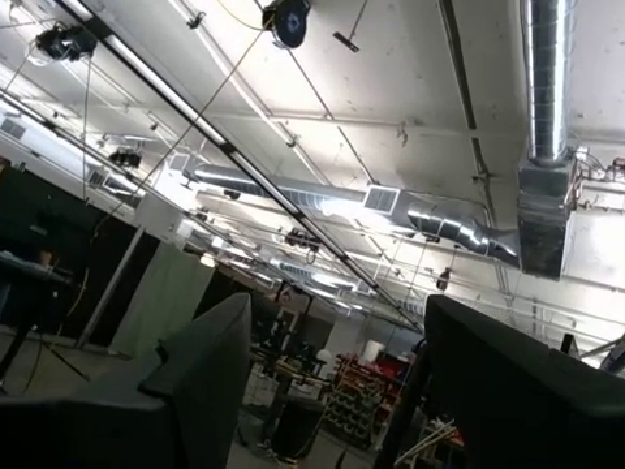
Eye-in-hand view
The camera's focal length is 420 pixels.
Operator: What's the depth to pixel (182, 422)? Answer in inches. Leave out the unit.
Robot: 2.4
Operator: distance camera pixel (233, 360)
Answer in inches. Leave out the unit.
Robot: 3.3
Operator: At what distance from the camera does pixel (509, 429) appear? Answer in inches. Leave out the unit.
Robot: 2.8
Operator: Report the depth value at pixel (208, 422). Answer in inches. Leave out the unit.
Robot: 2.9
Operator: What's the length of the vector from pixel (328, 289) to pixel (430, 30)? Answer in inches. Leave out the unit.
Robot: 138.4
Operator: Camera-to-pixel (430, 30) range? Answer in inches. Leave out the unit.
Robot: 94.9
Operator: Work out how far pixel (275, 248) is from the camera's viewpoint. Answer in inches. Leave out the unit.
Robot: 216.8
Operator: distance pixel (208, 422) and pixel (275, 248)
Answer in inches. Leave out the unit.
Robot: 214.8
